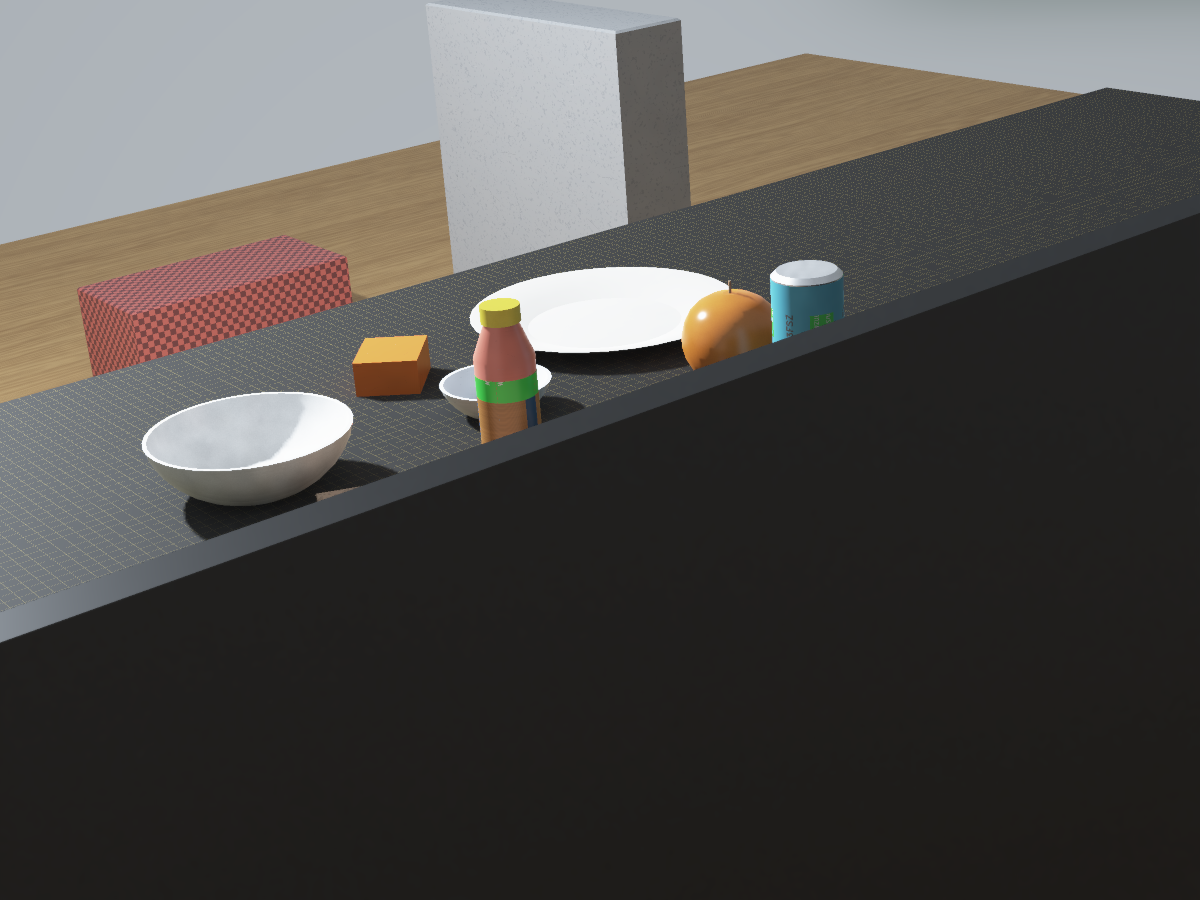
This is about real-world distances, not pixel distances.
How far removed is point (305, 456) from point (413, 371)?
24.4 cm

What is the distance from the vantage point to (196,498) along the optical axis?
1.376 m

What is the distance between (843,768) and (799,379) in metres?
0.191

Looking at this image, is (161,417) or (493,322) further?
(161,417)

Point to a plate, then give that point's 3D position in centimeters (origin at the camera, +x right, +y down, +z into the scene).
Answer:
[605, 307], at (0.5, -13.2, 174.8)

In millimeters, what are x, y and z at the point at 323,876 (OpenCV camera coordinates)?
(-98, 151, 672)

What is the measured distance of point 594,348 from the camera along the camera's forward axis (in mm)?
1625

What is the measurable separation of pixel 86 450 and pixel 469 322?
391mm

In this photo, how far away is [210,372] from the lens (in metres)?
1.671

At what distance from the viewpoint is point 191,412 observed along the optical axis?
145.2 cm

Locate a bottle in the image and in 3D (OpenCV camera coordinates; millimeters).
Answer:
(505, 372), at (-68, -56, 1371)

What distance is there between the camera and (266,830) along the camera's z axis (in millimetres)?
651

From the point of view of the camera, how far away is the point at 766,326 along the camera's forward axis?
1.510 m

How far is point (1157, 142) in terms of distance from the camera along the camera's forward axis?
2.180 metres

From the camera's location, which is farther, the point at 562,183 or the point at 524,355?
the point at 562,183

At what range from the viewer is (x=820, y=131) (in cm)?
633.9

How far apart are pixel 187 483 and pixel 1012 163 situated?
1.150 m

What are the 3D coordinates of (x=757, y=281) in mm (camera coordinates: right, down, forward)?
(150, -160, 1802)

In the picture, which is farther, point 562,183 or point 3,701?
point 562,183
